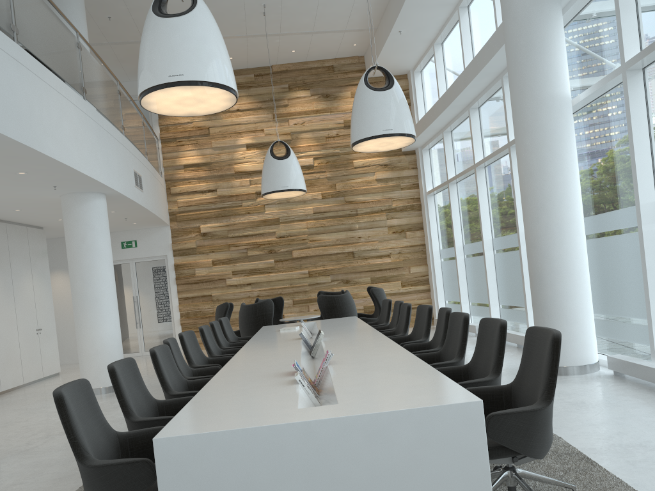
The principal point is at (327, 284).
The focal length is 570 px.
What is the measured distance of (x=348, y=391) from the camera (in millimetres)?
3113

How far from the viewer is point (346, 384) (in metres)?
3.33

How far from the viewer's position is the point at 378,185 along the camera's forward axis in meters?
13.8

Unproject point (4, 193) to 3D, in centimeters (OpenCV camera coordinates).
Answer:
(-464, -131, 815)

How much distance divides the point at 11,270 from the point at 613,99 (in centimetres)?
1008

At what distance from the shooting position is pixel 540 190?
6441mm

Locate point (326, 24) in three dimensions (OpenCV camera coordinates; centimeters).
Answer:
(-2, -546, 1189)

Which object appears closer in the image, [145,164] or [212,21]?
[212,21]

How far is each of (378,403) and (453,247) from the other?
10.3 m

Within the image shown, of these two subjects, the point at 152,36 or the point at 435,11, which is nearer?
the point at 152,36

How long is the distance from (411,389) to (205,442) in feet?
3.59

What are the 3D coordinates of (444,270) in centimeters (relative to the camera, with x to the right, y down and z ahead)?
(276, -33, 1332)

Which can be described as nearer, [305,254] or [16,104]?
[16,104]

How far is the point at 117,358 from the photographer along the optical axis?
8.83 m

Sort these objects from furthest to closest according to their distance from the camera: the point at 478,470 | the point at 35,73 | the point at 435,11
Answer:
1. the point at 435,11
2. the point at 35,73
3. the point at 478,470

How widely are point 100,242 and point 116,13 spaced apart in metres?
4.74

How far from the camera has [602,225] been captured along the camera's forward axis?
6717 millimetres

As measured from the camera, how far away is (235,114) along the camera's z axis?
13804mm

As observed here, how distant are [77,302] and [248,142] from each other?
6.60 meters

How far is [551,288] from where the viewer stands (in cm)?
644

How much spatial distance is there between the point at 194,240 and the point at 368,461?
11.9m

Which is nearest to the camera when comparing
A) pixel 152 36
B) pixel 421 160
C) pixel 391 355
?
pixel 391 355

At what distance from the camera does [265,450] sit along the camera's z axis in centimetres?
255
